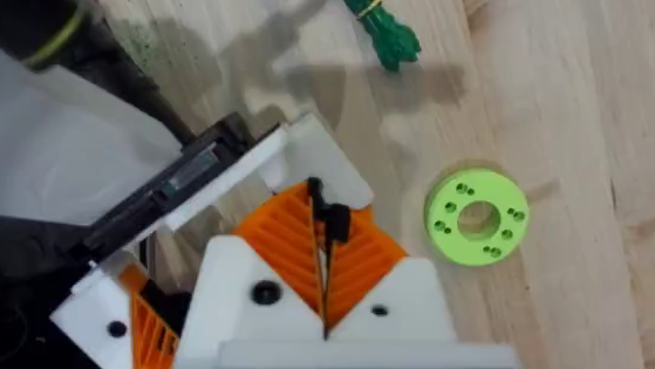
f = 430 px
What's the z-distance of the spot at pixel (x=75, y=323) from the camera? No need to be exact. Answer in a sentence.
From where the picture was taken, the spot at pixel (x=75, y=323) is about 22cm away.

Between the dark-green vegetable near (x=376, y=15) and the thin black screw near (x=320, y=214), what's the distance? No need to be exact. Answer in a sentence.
The distance from the dark-green vegetable near (x=376, y=15) to the thin black screw near (x=320, y=214) is 21cm.

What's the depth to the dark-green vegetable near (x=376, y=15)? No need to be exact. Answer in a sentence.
From the viewpoint of this photo, the dark-green vegetable near (x=376, y=15) is 34cm away.

